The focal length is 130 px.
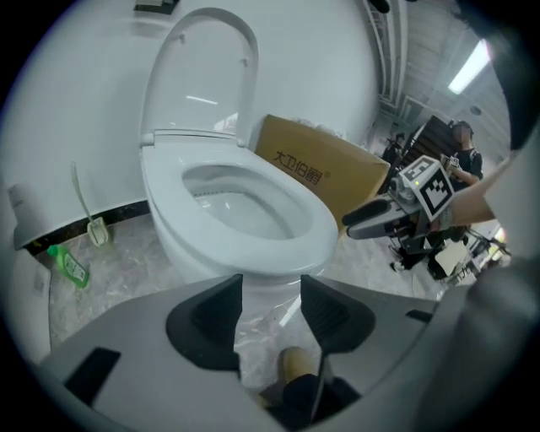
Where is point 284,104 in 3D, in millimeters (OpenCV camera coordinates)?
(97, -834, 766)

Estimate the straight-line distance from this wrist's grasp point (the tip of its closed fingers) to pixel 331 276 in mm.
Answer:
790

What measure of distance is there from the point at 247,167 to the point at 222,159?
82 millimetres

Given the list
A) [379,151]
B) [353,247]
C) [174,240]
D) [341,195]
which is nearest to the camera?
[174,240]

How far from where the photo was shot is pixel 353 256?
0.939 meters

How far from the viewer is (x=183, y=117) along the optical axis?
0.965 feet

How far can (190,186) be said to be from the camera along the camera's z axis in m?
0.319

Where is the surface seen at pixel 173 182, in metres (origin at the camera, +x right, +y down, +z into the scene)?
(-0.138, -0.047, 0.150)

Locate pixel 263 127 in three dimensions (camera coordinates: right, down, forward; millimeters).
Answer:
(-55, -611, 778)

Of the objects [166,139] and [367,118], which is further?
[367,118]

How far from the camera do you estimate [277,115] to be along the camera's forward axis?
79.8cm

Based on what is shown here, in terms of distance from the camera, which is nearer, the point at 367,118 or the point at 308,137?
the point at 308,137

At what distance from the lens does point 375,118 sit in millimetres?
2472

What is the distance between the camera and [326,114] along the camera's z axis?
3.778 feet

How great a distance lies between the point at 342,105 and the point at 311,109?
711mm

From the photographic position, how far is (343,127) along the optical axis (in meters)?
1.629

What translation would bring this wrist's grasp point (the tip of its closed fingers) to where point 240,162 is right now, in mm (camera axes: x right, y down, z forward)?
(-106, -224, 271)

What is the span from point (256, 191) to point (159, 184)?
1.000 feet

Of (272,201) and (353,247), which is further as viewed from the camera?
(353,247)

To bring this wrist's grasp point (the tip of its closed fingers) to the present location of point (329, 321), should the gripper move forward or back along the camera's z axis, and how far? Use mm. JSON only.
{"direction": "back", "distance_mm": 52}

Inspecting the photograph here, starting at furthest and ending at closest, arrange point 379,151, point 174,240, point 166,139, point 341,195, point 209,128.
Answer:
point 379,151 → point 341,195 → point 209,128 → point 166,139 → point 174,240

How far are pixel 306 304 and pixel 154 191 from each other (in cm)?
20.6

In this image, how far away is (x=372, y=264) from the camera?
952mm

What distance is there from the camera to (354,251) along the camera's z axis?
0.992 meters

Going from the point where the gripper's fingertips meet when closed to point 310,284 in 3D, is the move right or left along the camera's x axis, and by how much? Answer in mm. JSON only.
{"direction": "right", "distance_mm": 19}

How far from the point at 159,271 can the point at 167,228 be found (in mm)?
503

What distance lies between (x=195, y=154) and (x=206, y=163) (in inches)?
1.71
